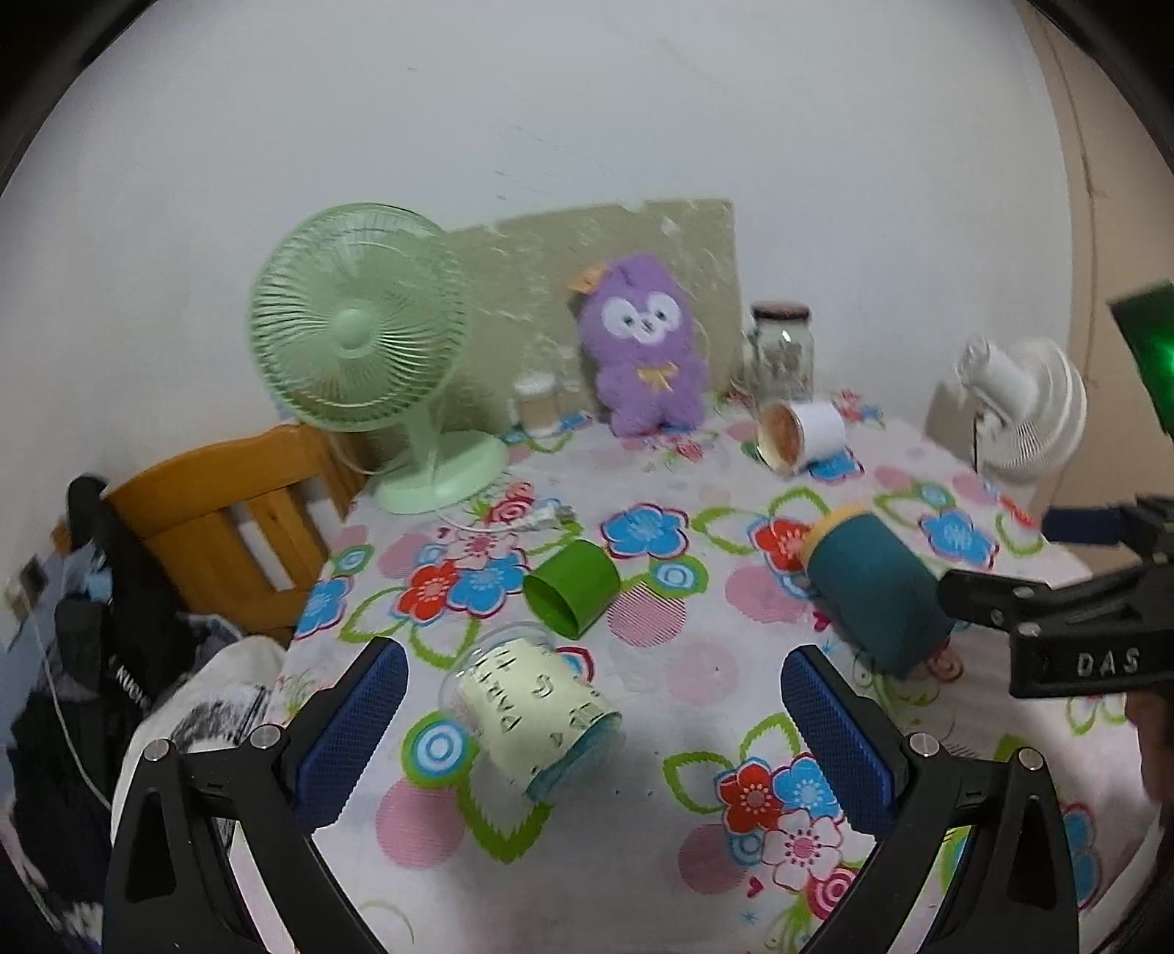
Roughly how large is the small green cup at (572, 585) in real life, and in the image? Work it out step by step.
Real size ≈ 5.0 cm
Endpoints: (549, 558), (599, 617)
Size in the image = √((599 - 549)² + (617 - 558)²) = 77 px
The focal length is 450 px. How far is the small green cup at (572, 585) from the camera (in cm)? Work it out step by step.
Distance from the camera = focal length × real size / size in the image = 450 × 5.0 / 77 = 29.2 cm
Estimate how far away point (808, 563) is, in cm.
27.5
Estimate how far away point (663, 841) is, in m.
0.173
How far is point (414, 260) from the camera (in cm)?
31.7
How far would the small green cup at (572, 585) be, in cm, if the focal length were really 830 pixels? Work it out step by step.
Distance from the camera = focal length × real size / size in the image = 830 × 5.0 / 77 = 53.9 cm
